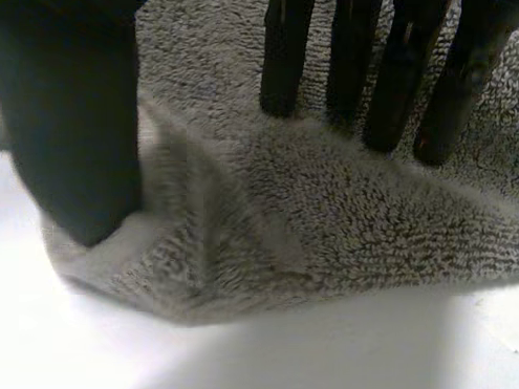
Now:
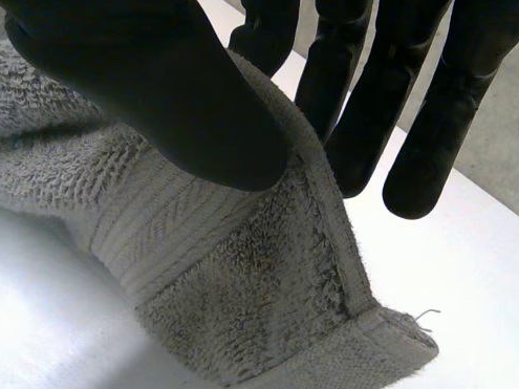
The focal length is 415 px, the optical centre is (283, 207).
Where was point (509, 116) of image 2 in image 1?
out of view
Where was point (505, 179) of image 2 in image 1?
out of view
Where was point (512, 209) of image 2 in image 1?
out of view
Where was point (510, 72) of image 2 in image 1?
out of view
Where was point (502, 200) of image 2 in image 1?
out of view
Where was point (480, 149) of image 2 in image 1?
out of view
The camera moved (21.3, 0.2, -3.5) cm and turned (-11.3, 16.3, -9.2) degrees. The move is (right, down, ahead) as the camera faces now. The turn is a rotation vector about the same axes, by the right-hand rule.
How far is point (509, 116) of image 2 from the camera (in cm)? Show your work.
Match in image 1: out of view, so can't triangulate
Estimated depth: about 58.5 cm
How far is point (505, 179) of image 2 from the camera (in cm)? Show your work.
Match in image 1: out of view, so can't triangulate
Estimated depth: about 61.8 cm
